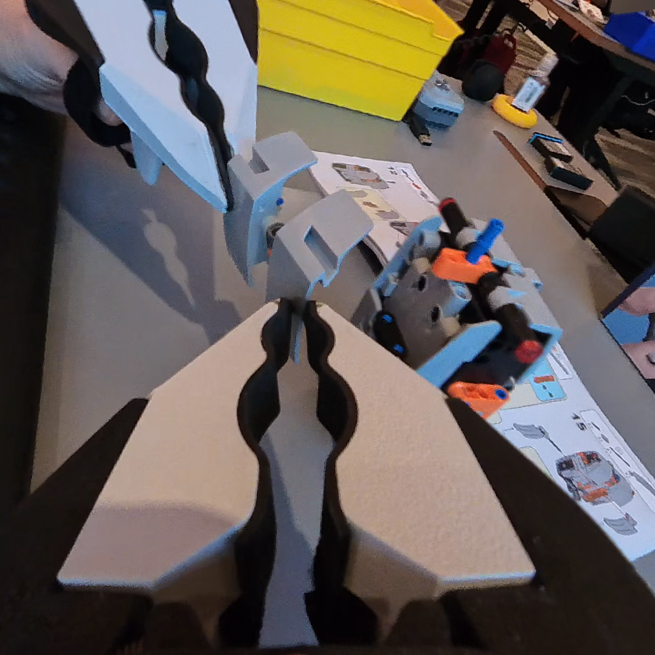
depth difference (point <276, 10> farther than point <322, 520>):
0.352 meters
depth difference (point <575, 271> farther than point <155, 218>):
0.181 meters
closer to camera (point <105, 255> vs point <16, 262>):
point <16, 262>
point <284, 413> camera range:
0.240 meters
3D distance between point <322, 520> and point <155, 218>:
0.263 meters
